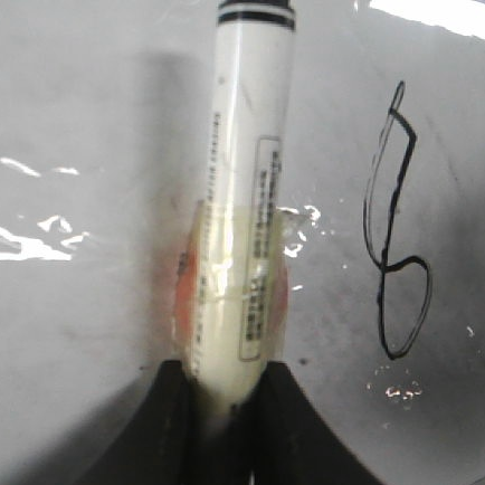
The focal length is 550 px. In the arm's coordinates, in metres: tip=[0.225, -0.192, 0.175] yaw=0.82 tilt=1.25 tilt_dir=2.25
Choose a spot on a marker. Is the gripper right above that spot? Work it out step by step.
Marker: at (233, 343)
Where the gripper would land: (223, 402)
Error right in the image ≈ -0.009 m
Error up in the image ≈ -0.003 m
Image right, in the arm's axes = (cos(yaw), sin(yaw)) = (cos(0.82), sin(0.82)) = (0.682, 0.731)
Image up, in the arm's axes = (-sin(yaw), cos(yaw)) = (-0.731, 0.682)
Move = error right × image right + error up × image up = -0.009 × (0.682, 0.731) + (-0.003) × (-0.731, 0.682) = (-0.004, -0.009) m
Target = tip + move = (0.225, -0.192) + (-0.004, -0.009) = (0.221, -0.201) m
Length of the move = √((-0.004)² + (-0.009)²) = 0.010 m
Lined up (within 0.02 m)? 0.010 < 0.02, so yes
